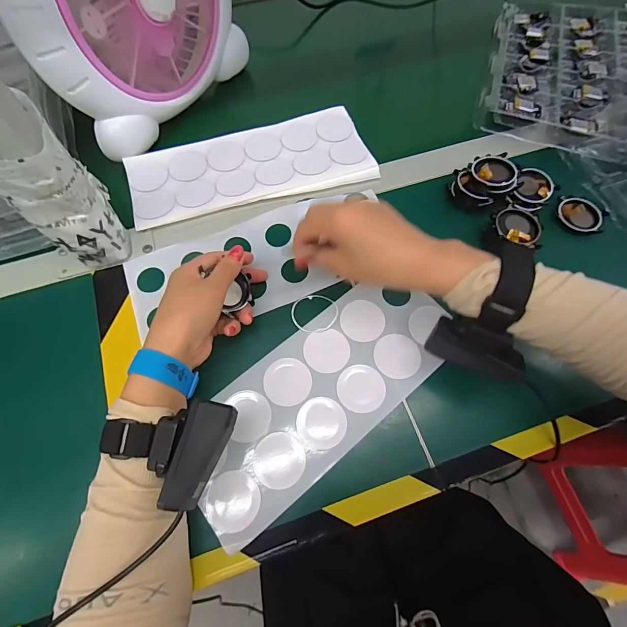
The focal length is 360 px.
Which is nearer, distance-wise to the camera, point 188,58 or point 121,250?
point 121,250

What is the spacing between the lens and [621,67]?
1.549ft

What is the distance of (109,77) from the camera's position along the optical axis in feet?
1.187

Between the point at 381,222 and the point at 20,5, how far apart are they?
34.5 cm

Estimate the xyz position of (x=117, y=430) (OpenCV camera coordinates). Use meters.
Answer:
(-0.133, 0.079, 0.242)

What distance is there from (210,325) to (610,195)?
1.482 ft

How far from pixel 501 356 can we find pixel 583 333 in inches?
2.05

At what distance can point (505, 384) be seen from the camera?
0.314 meters

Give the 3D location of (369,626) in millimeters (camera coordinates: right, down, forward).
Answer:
(57, 320, 364)

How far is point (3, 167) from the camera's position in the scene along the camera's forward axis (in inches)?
9.68

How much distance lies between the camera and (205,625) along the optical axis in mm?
844

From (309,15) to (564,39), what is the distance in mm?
377

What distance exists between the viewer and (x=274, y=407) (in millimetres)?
311

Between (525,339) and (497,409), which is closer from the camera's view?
(525,339)

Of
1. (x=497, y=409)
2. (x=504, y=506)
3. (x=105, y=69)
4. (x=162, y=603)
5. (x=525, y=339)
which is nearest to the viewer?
(x=162, y=603)

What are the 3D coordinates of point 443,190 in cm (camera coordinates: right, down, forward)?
(14.7, -13.9, 40.3)

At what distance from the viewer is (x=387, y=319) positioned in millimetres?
348

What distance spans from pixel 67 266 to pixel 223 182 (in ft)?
0.617

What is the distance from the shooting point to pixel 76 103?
14.51 inches

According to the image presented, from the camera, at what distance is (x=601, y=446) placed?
71.6cm

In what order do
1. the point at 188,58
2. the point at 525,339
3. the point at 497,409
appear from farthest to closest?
the point at 188,58
the point at 497,409
the point at 525,339

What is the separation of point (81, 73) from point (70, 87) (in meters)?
0.018

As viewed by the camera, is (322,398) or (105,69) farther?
(105,69)
